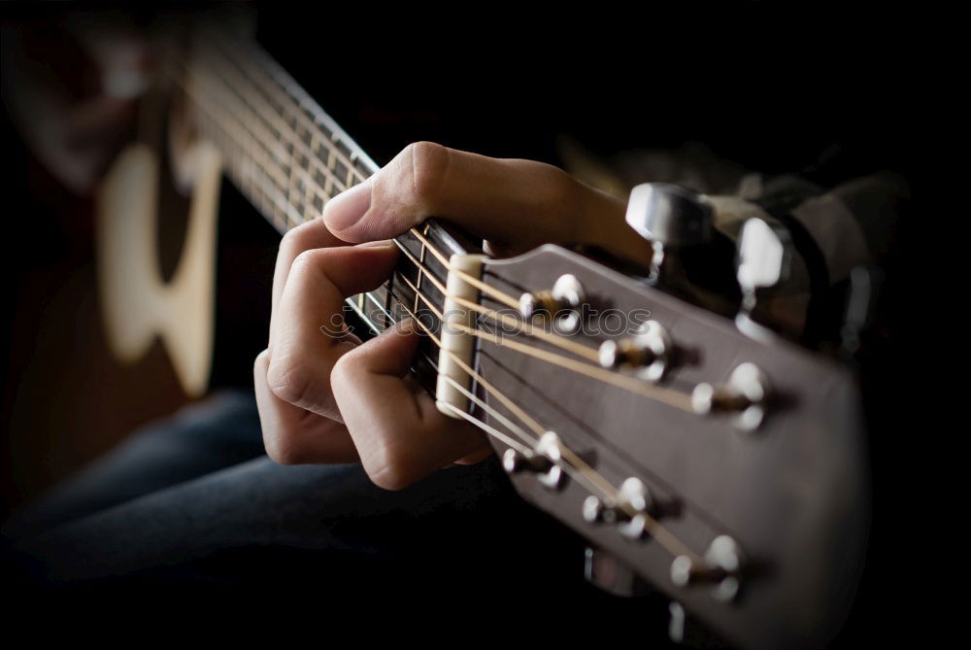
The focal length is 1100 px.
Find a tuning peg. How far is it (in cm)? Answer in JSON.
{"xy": [760, 269], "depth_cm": 28.3}
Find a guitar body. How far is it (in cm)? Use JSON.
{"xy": [142, 271], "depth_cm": 76.8}
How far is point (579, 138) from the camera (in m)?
0.512
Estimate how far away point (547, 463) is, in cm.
33.1
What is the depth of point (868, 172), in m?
0.426
